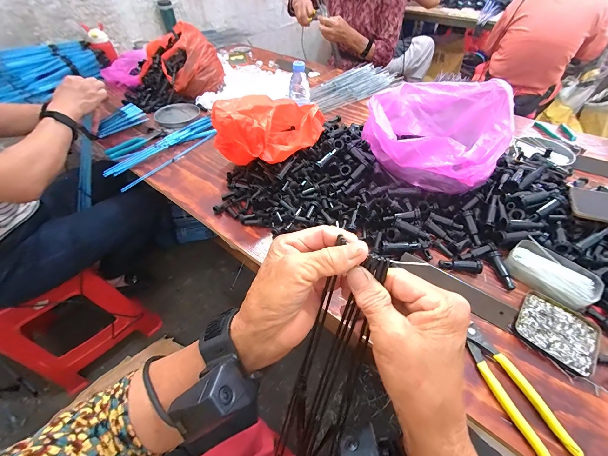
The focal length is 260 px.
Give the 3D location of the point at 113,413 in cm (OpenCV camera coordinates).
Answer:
(-16.8, 16.4, 23.3)

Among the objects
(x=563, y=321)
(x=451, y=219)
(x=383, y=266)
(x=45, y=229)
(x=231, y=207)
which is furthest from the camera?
(x=45, y=229)

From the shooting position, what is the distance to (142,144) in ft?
2.40

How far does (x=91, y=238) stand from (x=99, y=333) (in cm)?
39.3

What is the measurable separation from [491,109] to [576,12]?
1.09 metres

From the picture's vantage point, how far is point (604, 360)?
1.184 feet

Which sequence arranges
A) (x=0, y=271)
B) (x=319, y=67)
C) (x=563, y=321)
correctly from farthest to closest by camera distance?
(x=319, y=67) → (x=0, y=271) → (x=563, y=321)

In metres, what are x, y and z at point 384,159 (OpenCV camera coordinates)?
(0.162, -0.138, 0.532)

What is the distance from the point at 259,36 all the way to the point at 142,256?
1.55 metres

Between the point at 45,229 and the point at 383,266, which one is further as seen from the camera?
the point at 45,229

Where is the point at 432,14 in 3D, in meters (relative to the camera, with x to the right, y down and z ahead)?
(0.797, -1.325, 1.633)

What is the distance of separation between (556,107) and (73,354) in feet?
8.16

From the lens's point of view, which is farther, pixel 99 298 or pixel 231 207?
pixel 99 298

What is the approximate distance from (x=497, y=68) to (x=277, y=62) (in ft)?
3.45

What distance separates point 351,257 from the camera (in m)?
0.20

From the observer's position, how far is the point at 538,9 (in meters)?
1.09

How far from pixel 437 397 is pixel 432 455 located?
0.138 ft

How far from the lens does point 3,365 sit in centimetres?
103.7

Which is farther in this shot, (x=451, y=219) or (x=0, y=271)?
(x=0, y=271)

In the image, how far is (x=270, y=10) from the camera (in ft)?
5.39

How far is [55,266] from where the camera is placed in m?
0.69

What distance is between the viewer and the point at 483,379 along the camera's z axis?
35.4 centimetres

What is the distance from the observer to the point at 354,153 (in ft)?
1.83
